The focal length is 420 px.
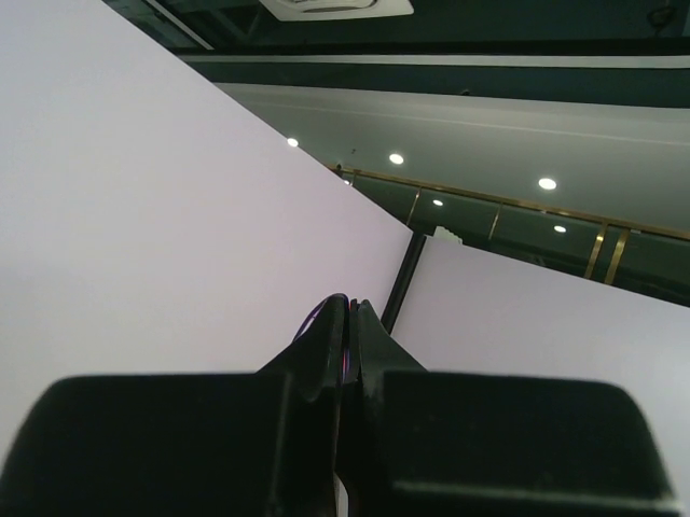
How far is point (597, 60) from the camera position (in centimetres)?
177.7

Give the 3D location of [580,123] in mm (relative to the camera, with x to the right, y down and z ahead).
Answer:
(1277, -744, 2258)

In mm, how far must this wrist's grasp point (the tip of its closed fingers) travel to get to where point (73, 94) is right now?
443

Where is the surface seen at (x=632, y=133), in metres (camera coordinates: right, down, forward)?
(1.486, -0.660, 2.150)

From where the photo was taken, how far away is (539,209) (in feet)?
10.72

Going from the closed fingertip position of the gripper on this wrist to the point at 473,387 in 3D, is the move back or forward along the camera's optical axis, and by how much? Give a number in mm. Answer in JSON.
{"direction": "back", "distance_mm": 116}

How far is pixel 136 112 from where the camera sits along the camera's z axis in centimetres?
49.2

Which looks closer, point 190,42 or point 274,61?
point 274,61

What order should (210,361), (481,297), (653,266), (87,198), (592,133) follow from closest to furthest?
(87,198)
(210,361)
(481,297)
(592,133)
(653,266)

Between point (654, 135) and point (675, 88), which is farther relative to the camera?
point (654, 135)

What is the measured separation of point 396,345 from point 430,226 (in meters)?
3.96

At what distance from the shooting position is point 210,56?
3.25m

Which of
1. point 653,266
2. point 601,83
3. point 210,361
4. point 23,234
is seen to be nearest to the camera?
point 23,234

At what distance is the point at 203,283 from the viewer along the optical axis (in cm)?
62.0

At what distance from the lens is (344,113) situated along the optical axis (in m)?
3.25

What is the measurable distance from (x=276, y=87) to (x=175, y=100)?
3.08 metres

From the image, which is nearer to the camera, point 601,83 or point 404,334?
point 404,334

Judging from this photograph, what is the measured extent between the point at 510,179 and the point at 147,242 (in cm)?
298.6

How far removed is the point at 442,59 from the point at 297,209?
5.766 feet

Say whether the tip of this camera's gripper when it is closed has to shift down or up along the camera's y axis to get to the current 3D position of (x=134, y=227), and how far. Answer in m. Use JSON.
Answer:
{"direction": "up", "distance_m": 0.059}

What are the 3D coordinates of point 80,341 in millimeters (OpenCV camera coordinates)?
(-311, 96, 493)

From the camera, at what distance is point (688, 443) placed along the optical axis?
0.76m

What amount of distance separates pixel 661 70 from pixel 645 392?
166.6cm

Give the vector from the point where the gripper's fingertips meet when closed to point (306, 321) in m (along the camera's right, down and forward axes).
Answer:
(-0.068, 0.102, 0.685)

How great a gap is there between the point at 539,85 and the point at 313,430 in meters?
2.55

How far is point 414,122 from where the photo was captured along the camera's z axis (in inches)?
115.94

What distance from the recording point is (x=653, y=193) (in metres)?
2.50
